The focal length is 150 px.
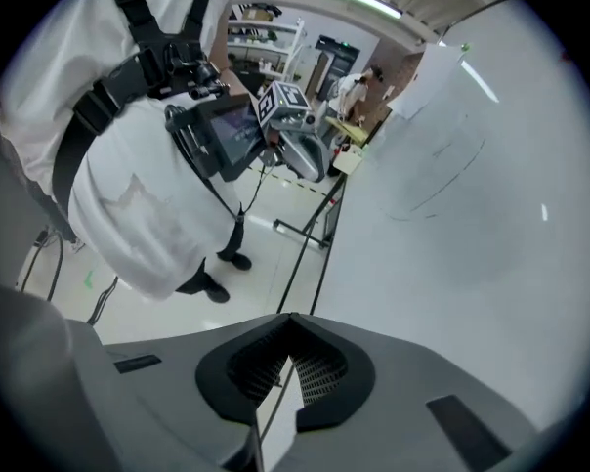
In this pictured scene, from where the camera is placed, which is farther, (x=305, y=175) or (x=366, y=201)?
(x=366, y=201)

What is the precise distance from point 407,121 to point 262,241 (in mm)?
1292

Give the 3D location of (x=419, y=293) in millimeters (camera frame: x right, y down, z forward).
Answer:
(144, 66, 135)

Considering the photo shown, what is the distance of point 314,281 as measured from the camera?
4.258 ft

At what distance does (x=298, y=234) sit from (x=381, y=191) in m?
1.19

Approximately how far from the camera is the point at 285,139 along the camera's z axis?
0.21m

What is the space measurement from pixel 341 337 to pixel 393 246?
0.20m

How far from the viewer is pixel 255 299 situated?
1.11 m

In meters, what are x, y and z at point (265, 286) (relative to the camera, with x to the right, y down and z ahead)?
(-0.248, 0.425, 1.178)

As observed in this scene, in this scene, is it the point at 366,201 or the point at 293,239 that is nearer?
the point at 366,201

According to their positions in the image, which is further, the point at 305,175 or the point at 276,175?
the point at 276,175

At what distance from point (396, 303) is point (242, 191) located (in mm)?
1728

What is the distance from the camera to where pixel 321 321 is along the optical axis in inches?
3.66

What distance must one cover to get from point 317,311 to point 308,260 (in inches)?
40.56

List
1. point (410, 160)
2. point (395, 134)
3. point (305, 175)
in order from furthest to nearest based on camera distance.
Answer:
1. point (395, 134)
2. point (410, 160)
3. point (305, 175)

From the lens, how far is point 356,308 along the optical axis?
9.04 inches

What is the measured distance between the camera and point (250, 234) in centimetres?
136.5

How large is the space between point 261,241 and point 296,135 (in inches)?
47.18

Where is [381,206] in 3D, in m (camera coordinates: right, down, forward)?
(0.195, -0.067, 0.304)

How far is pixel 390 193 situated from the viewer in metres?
0.29

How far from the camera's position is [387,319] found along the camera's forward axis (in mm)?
159

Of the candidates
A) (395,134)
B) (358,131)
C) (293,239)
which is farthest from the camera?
(358,131)

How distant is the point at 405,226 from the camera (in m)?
0.21
